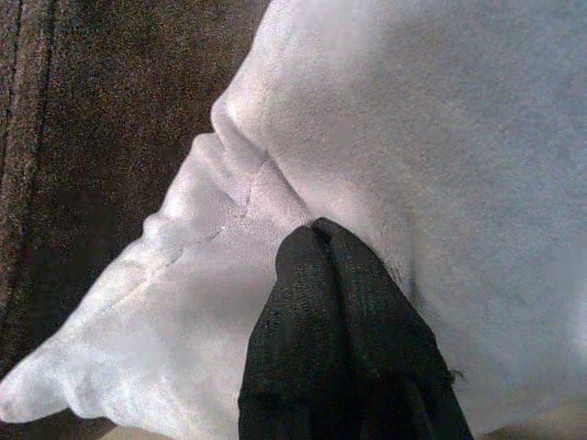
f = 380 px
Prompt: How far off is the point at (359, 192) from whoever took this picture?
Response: About 8.9 centimetres.

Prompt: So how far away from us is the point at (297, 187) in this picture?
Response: About 10.2 centimetres.

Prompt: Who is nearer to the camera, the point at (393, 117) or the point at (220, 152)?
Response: The point at (393, 117).

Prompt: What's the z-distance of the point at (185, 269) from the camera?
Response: About 11.3 centimetres.

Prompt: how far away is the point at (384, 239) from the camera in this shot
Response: About 8.5 centimetres.

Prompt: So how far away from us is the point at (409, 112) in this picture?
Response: About 7.6 centimetres.

